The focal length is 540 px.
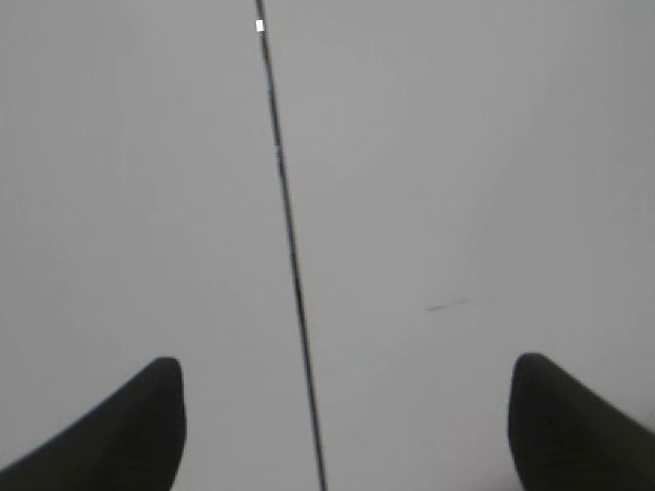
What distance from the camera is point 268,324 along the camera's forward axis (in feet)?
1.564

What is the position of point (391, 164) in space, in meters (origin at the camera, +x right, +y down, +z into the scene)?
(0.055, -0.069, 0.462)

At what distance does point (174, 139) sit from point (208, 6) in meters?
0.103

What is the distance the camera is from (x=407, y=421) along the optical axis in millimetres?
523

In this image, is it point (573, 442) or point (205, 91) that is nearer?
point (573, 442)

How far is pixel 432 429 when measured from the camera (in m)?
0.531

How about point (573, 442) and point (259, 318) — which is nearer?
point (573, 442)

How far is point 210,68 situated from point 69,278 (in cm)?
19.9

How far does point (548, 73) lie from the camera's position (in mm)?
473

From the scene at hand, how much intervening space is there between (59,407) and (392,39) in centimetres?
40.7

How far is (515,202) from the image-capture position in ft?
1.625

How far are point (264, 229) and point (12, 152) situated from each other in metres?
0.194

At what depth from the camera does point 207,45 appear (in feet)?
1.361

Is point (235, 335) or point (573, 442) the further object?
point (235, 335)

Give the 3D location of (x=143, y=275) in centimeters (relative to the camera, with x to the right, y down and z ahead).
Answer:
(-15.0, 2.4, 44.8)

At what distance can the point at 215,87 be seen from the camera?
423 mm

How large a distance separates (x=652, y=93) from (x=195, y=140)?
412 millimetres

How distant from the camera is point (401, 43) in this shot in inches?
17.35

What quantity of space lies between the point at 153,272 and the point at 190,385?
10.5 centimetres

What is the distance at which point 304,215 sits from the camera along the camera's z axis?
458 mm

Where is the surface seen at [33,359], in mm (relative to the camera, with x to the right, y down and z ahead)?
(-236, 92, 448)
